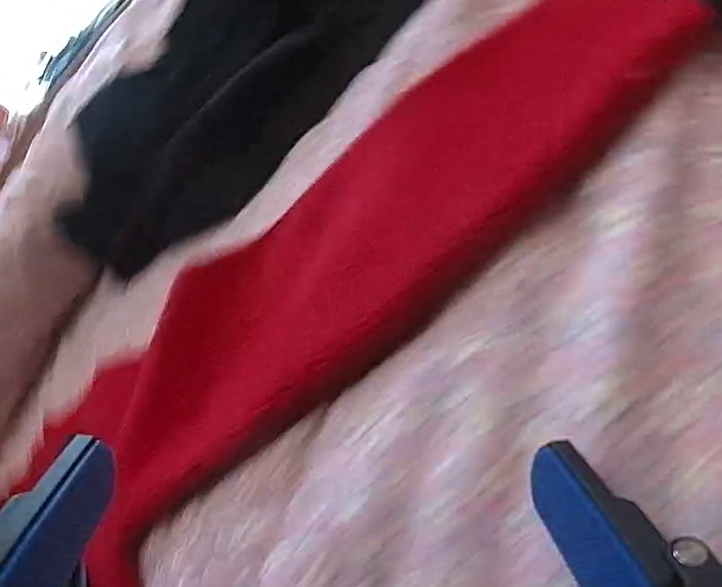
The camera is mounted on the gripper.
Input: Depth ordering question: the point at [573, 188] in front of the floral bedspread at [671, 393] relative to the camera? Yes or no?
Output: No
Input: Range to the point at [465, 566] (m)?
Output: Its depth is about 0.115 meters.
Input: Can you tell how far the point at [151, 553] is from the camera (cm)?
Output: I'd estimate 20.3 centimeters.
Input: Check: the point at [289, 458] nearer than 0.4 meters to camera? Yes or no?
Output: Yes
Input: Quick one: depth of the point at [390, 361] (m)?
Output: The point at [390, 361] sits about 0.172 meters away.
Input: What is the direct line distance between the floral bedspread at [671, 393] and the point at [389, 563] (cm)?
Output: My estimate is 8.9 centimeters.
